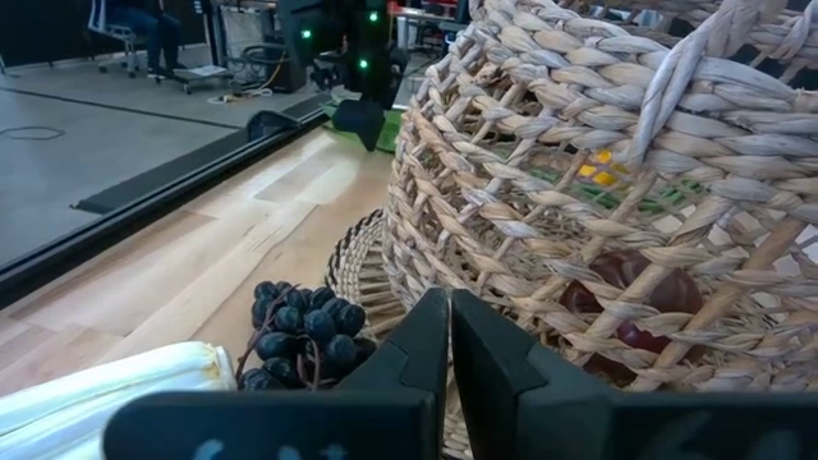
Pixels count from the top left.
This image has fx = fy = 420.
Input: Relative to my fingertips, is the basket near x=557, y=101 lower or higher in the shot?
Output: Higher.
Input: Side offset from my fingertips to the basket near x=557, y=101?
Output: 3.9 centimeters right.
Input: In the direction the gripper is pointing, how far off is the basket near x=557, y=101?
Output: 5.2 centimeters.
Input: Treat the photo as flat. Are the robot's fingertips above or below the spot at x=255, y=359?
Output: Above.
